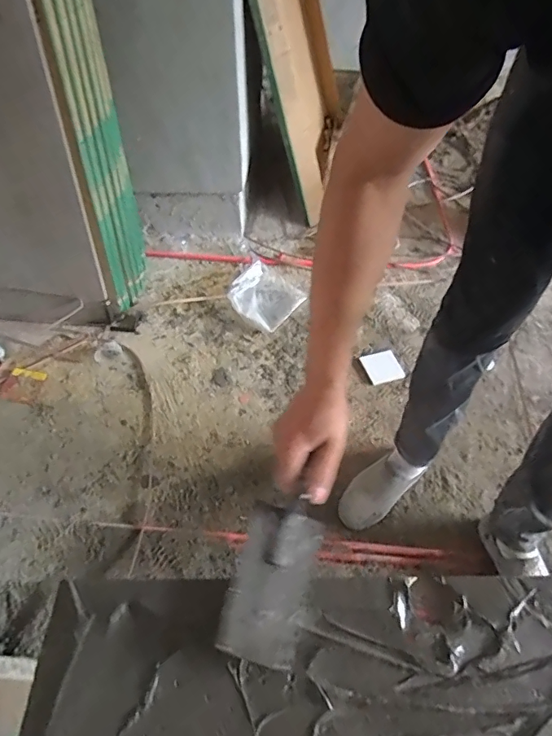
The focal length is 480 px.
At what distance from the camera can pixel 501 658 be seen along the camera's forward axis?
50.8cm

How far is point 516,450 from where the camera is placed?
4.064 ft

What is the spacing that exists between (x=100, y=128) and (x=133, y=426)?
2.485 ft

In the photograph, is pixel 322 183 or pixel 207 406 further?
pixel 322 183

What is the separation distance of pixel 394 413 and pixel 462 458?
0.20 m

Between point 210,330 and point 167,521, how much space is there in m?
0.61

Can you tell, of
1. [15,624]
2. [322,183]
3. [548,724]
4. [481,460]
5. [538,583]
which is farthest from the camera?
[322,183]

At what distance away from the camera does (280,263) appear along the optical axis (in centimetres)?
166.7

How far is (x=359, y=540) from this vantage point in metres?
1.05

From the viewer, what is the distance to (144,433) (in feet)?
4.00

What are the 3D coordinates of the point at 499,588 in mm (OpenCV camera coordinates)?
(261, 258, 558)

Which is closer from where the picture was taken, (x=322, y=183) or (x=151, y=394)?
(x=151, y=394)

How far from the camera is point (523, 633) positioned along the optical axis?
524 millimetres

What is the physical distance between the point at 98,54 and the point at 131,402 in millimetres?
850

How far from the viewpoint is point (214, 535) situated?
3.388 feet

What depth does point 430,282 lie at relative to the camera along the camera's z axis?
1.67 metres

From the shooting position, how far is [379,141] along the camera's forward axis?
0.50 metres

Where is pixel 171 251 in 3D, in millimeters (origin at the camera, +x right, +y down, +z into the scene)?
(-386, -428, 1762)

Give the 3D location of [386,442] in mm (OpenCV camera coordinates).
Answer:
(280, 189, 1210)

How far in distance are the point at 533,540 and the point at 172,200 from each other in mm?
1497

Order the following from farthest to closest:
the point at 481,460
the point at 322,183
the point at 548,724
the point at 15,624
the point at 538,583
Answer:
the point at 322,183 → the point at 481,460 → the point at 15,624 → the point at 538,583 → the point at 548,724

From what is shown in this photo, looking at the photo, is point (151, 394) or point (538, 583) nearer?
point (538, 583)

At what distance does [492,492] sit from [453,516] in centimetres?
12.8
